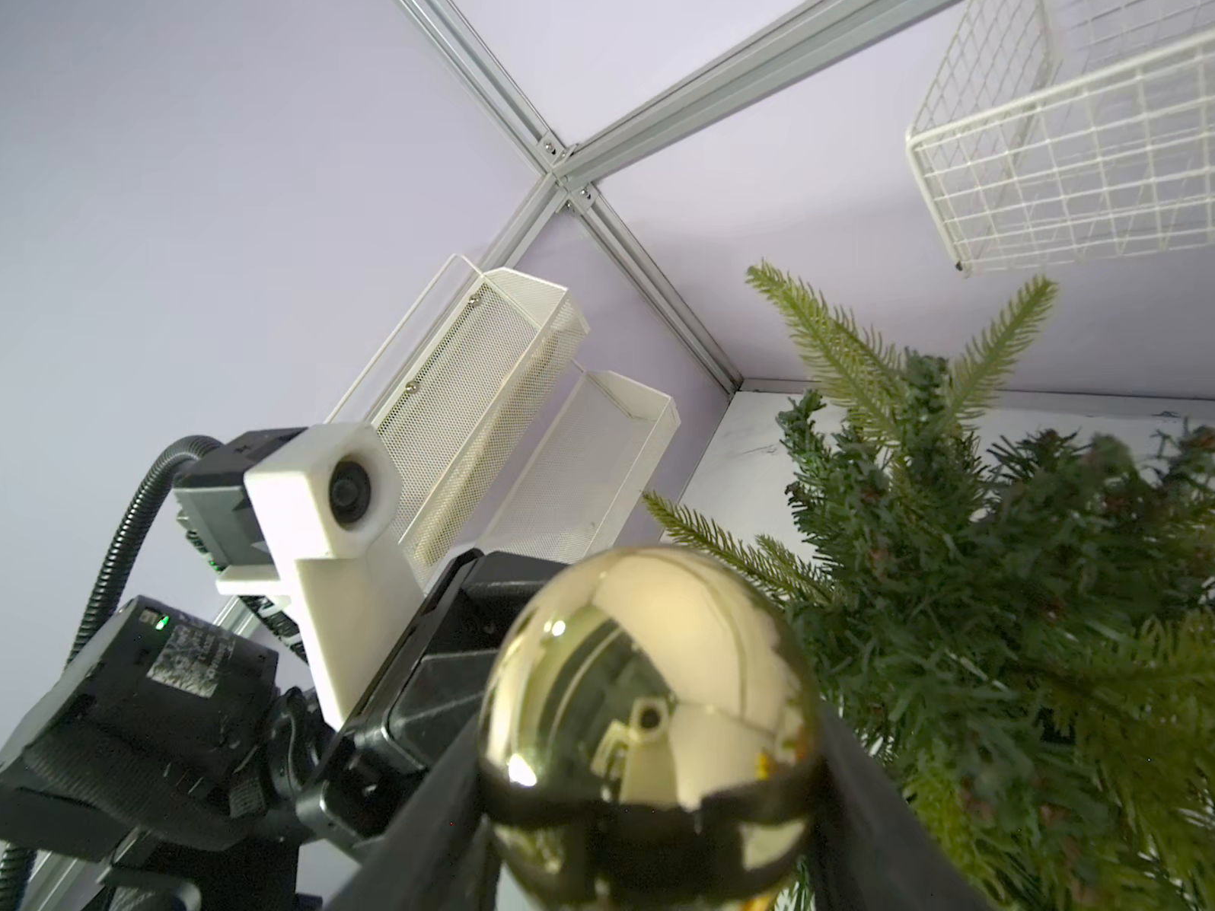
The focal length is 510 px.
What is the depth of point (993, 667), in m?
0.140
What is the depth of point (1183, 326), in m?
0.400
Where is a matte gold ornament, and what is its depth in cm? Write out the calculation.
Location: (649, 718)
Edge pixels: (480, 725), (817, 730)
Size in pixels = sqrt((817 - 480)**2 + (730 - 725)**2) = 337 px
True size ~ 4.7 cm
Depth = focal length * true size / size in pixels = 510 * 4.7 / 337 = 7.1 cm
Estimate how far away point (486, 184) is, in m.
0.592
